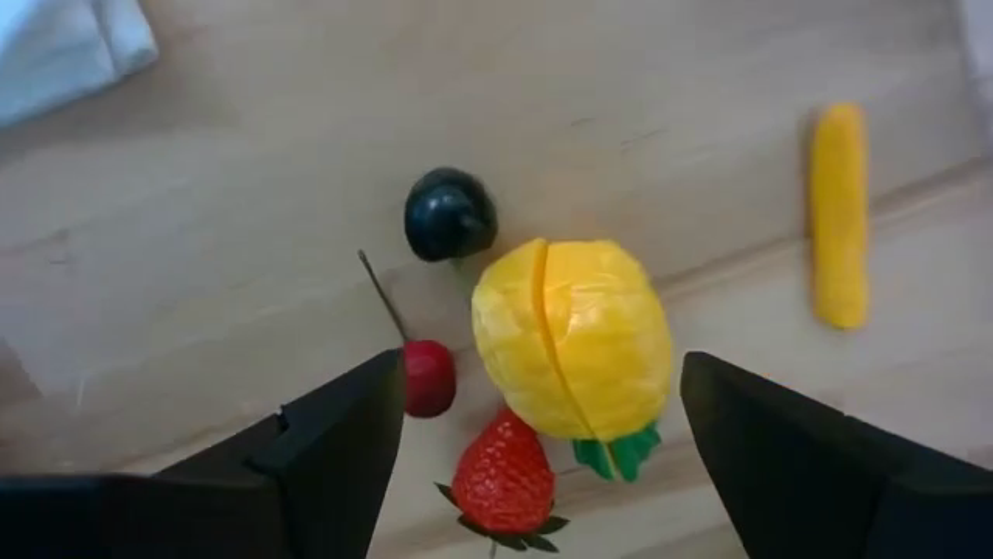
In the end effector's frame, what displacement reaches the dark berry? Left: 2.3 centimeters, then up: 2.8 centimeters, then forward: 3.0 centimeters.
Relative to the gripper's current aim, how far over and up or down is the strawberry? Left: 0.9 centimeters, then down: 4.8 centimeters.
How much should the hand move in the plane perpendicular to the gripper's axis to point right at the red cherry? Left: 3.1 centimeters, then down: 1.8 centimeters.
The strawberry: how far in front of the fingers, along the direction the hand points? 2.3 centimeters.
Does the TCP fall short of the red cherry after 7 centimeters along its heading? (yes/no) No.
